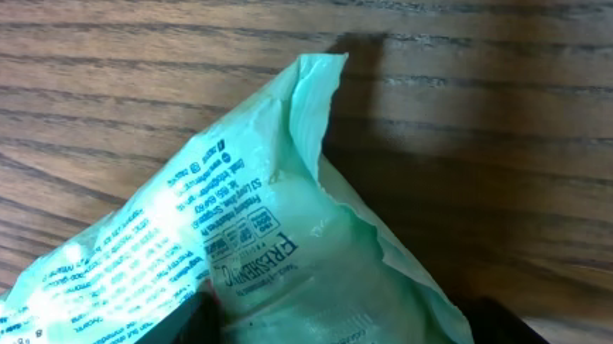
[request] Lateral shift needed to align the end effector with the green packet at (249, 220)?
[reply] Something like 0.7 inches left.
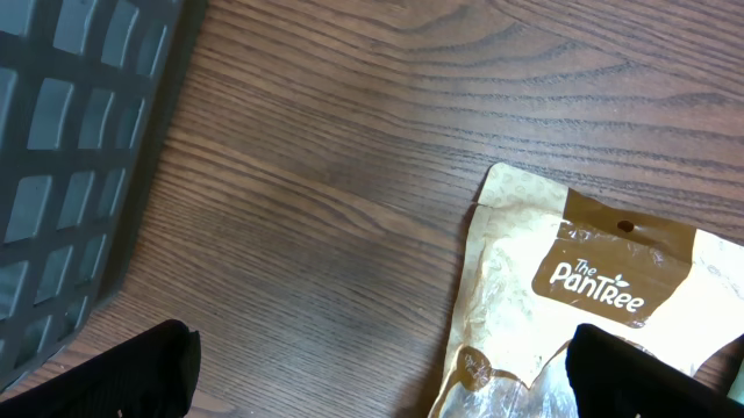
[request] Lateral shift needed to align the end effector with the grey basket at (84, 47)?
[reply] Something like 4.1 inches left.
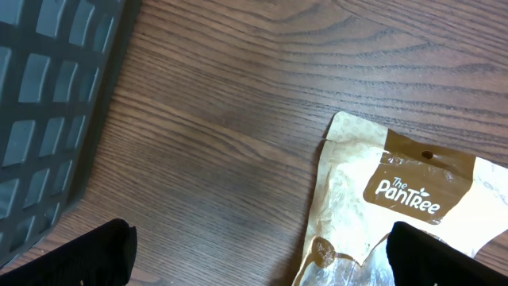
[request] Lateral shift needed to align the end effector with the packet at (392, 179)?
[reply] Something like 4.2 inches right.
